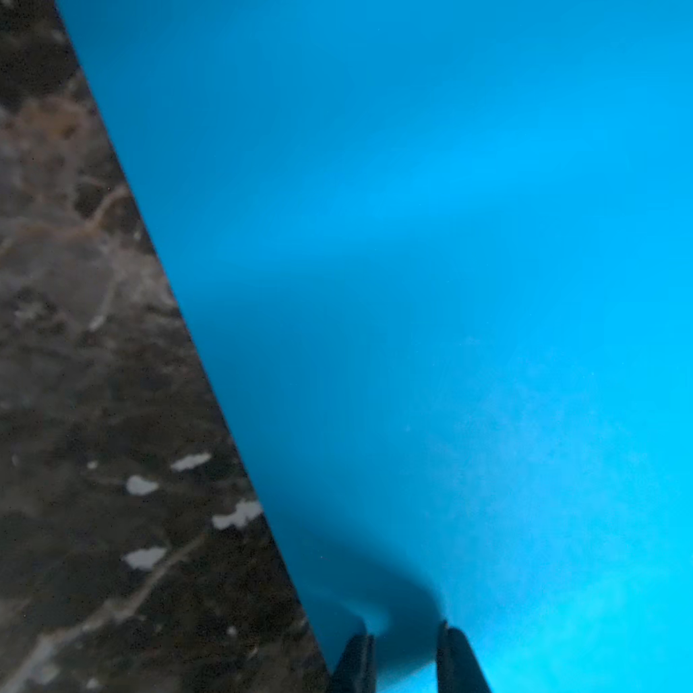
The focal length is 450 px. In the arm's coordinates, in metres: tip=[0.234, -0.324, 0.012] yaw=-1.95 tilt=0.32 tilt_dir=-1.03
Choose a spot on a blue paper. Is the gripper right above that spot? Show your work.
Blue paper: pixel (614, 279)
Where the gripper would land: (398, 649)
Gap right in the picture: about 0.038 m
Gap up in the picture: about 0.070 m
Picture right, in the arm's axes = (cos(yaw), sin(yaw)) = (cos(-1.95), sin(-1.95)) = (-0.370, -0.929)
Picture up, in the arm's axes = (-sin(yaw), cos(yaw)) = (0.929, -0.370)
Move = gap right * picture right + gap up * picture up = 0.038 * (-0.370, -0.929) + 0.070 * (0.929, -0.370) = (0.051, -0.061) m
New position = tip + move = (0.234, -0.324) + (0.051, -0.061) = (0.285, -0.385) m
Distance to move = sqrt(0.051^2 + (-0.061)^2) = 0.080 m
Lined up (within 0.02 m)? 0.080 >= 0.02, so no
